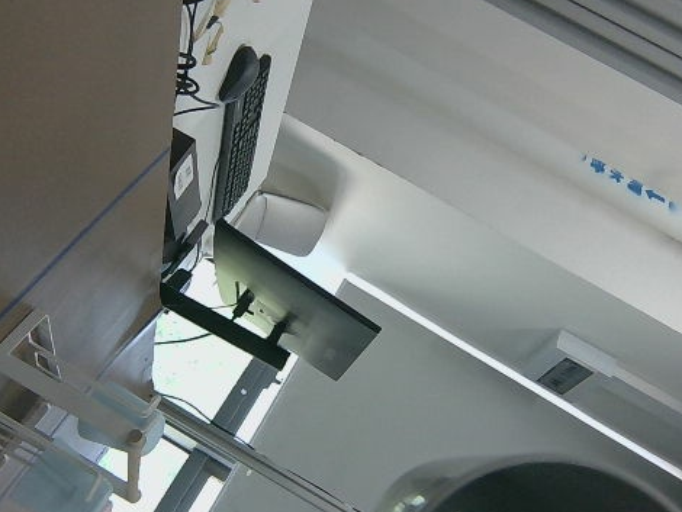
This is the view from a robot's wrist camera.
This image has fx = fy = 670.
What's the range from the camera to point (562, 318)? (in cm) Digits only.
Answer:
259.8
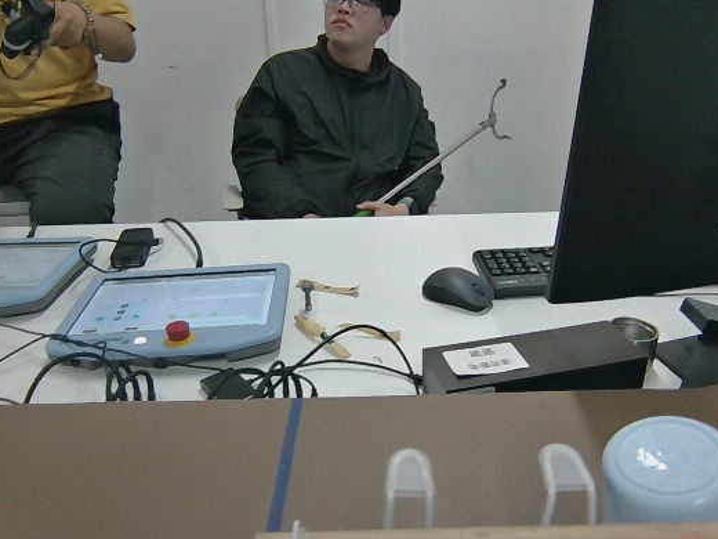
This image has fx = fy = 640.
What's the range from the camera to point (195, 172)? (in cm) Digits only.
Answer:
247.0
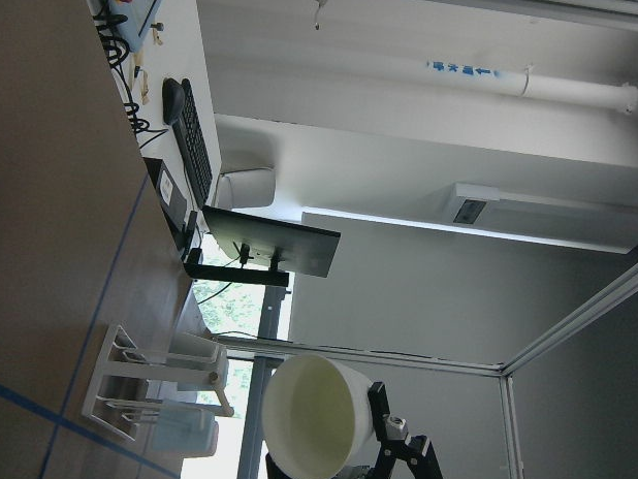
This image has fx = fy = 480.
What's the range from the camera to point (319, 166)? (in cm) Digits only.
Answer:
267.2
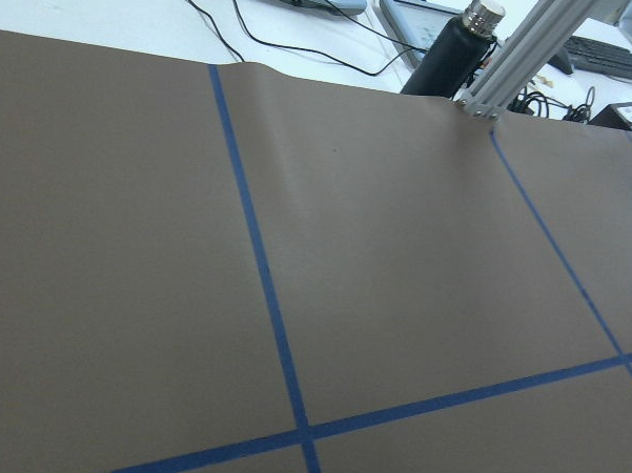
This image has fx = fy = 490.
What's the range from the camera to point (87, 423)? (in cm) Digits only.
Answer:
30.8
